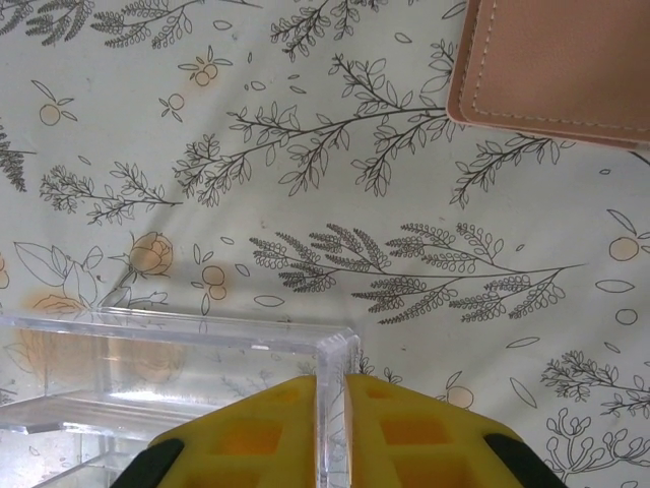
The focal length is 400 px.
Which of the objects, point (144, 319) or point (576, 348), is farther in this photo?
point (144, 319)

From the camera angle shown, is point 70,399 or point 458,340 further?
point 70,399

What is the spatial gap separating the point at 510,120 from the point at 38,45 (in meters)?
0.167

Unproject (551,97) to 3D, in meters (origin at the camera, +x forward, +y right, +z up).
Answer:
(0.107, 0.061, 0.040)

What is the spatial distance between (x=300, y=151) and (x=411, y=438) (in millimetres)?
97

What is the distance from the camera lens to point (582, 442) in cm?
13.8

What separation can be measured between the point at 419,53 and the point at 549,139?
0.050 metres

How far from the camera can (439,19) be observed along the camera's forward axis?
0.124 metres

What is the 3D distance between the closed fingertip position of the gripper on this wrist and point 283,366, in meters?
0.061

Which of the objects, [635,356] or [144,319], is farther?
[144,319]

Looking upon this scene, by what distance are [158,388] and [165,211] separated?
73 millimetres

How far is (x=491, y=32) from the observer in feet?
0.352

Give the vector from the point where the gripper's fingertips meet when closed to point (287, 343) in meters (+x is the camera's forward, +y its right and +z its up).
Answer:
(0.051, -0.016, 0.000)

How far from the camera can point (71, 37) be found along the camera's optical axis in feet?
0.470

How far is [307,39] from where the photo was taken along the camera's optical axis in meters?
0.131

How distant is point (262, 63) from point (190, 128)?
0.113 ft

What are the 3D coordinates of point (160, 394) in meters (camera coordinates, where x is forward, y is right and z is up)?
(0.161, -0.068, -0.062)

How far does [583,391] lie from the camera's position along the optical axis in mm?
135

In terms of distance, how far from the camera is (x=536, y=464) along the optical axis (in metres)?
0.056

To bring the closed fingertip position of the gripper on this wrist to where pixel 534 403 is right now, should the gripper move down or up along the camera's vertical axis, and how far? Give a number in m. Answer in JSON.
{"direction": "down", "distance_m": 0.021}

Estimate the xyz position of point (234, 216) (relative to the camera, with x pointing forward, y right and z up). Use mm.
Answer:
(144, -34, 10)

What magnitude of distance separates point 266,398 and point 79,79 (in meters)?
0.138

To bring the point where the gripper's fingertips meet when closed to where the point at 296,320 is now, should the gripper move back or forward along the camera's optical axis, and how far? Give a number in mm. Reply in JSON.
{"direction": "forward", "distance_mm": 54}

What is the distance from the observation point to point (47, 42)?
0.145 m

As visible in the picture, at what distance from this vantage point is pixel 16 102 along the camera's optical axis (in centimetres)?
15.1
